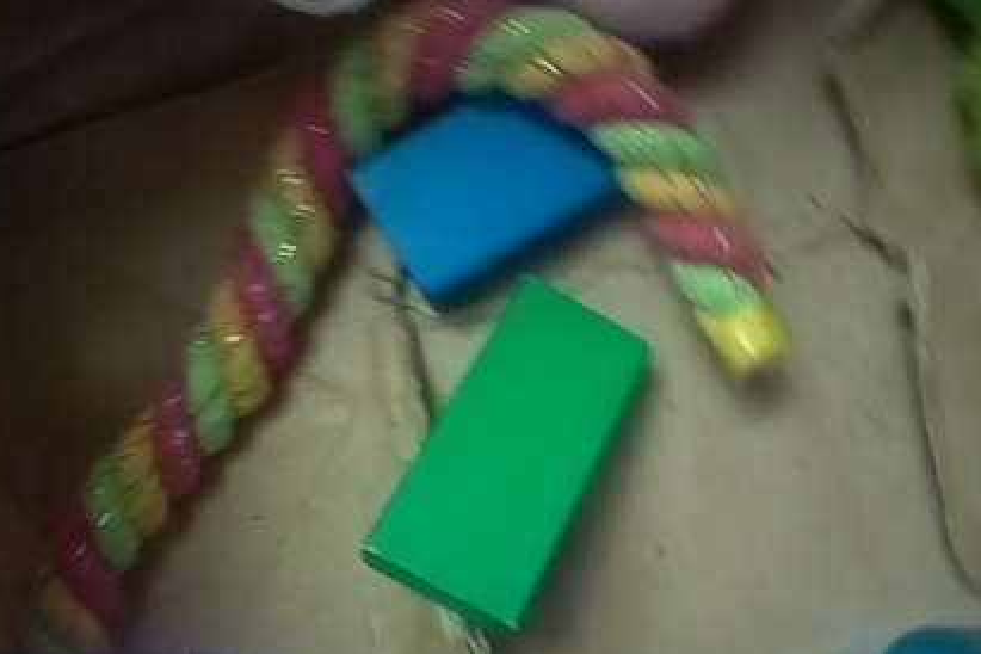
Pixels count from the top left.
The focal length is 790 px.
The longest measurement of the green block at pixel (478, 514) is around 6.6cm.
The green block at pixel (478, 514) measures 3.1cm across.
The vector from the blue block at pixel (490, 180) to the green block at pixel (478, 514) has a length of 6.8cm.
